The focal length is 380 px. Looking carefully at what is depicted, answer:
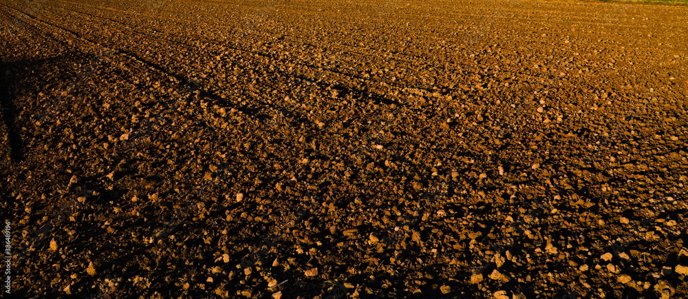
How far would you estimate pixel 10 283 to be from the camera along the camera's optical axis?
3.33 metres

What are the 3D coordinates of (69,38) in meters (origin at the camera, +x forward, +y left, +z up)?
(11.66, 8.51, 3.44)

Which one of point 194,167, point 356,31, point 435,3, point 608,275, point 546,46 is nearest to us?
point 608,275

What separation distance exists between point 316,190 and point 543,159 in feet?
9.39

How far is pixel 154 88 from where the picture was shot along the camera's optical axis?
727 cm

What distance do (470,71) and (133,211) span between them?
21.0 feet

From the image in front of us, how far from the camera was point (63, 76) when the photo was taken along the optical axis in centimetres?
809

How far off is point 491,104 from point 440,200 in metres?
2.87

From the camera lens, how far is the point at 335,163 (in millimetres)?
4770

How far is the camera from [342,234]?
3.74 metres

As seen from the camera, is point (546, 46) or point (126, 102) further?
point (546, 46)

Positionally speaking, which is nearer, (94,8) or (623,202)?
(623,202)

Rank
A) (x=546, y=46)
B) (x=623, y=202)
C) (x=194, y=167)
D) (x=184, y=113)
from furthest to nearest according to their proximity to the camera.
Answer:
(x=546, y=46) → (x=184, y=113) → (x=194, y=167) → (x=623, y=202)

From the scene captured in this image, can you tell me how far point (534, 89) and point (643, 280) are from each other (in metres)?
4.32

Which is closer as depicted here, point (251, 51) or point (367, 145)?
point (367, 145)

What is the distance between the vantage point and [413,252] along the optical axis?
349 cm

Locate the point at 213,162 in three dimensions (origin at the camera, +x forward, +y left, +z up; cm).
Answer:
(490, 170, -17)

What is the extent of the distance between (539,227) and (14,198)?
576cm

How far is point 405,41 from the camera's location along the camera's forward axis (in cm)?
1025

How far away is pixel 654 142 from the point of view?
497 cm

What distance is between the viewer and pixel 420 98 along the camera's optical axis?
255 inches

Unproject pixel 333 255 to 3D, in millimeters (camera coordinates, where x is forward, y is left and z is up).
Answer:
(3514, 100, -985)

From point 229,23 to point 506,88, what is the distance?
10.4m
